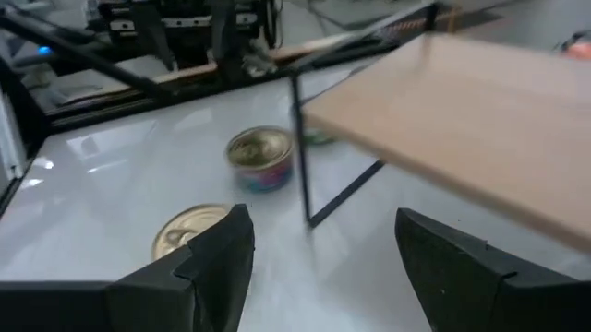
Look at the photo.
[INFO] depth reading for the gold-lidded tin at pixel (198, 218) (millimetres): 298
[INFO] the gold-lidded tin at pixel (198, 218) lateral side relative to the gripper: left
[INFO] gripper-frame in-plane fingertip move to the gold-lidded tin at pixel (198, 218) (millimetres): left by 111, then down by 97
